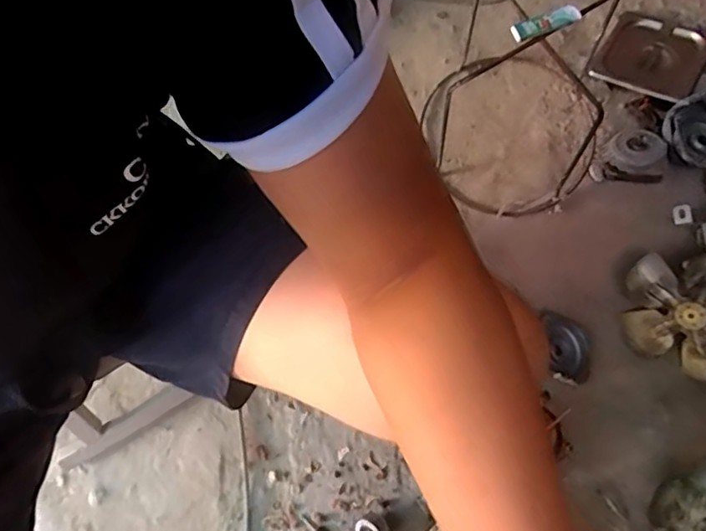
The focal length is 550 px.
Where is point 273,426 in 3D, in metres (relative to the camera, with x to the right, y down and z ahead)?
(-0.112, 0.226, 0.807)

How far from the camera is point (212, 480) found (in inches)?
31.30

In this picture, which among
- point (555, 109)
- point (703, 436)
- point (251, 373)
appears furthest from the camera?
point (555, 109)

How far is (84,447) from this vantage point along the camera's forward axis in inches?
31.09

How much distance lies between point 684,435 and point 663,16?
0.690 meters

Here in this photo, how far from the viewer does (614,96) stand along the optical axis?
35.33 inches

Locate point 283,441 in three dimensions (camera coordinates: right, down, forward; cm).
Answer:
(-9.8, 24.5, 80.1)

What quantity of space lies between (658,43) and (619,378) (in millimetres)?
544

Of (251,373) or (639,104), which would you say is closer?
(251,373)

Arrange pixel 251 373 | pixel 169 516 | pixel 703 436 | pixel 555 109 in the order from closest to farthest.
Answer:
1. pixel 251 373
2. pixel 703 436
3. pixel 169 516
4. pixel 555 109

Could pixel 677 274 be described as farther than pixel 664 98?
No

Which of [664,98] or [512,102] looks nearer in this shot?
[664,98]

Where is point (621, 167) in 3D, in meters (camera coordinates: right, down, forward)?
(0.409, -0.149, 0.825)

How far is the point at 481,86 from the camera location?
91.9 centimetres

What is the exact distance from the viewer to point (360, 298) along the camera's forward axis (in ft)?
0.923

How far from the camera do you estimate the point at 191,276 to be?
388mm

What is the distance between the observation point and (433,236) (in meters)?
0.257

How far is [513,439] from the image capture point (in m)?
0.249

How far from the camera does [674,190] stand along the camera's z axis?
79.5cm

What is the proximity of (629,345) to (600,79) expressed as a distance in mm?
435

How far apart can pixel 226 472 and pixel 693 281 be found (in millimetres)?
683

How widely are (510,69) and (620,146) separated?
0.777 feet

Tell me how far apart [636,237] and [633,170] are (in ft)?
0.331
